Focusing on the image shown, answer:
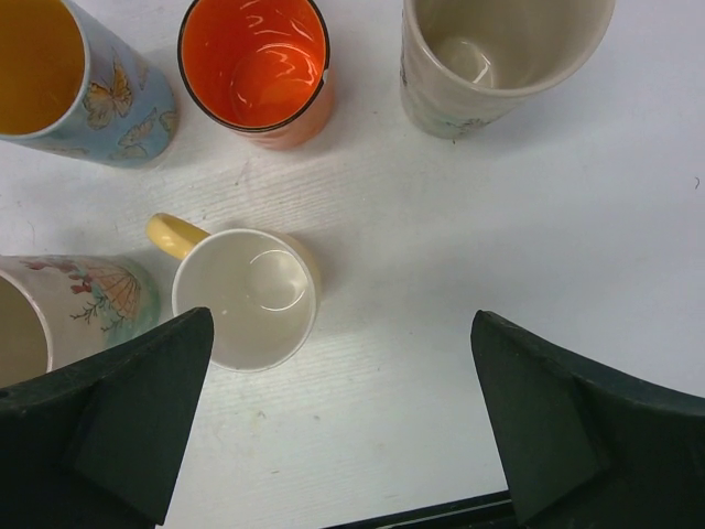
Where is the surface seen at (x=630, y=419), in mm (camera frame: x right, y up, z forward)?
(44, -24, 67)

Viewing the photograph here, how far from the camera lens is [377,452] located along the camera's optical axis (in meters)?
0.346

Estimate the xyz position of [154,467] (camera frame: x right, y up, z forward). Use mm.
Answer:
(-47, -49, 103)

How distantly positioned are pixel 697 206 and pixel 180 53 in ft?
1.241

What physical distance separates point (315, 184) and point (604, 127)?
222 mm

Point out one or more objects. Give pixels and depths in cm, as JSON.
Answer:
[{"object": "cream mug", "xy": [496, 44], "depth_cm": 29.7}]

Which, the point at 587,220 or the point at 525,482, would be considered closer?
the point at 525,482

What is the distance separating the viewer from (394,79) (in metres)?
0.324

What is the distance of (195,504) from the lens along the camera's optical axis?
1.157 feet

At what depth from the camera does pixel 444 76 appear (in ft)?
0.637

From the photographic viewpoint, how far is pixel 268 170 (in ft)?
1.086

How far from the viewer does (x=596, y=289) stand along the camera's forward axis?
1.093 ft

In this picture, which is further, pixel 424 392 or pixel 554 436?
pixel 424 392

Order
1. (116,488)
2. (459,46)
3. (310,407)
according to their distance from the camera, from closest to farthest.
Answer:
(116,488) < (459,46) < (310,407)

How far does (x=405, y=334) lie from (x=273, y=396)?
4.56 inches

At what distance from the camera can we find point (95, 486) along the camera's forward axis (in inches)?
3.12

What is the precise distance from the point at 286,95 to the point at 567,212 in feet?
0.755

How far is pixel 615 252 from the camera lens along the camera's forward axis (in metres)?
0.331
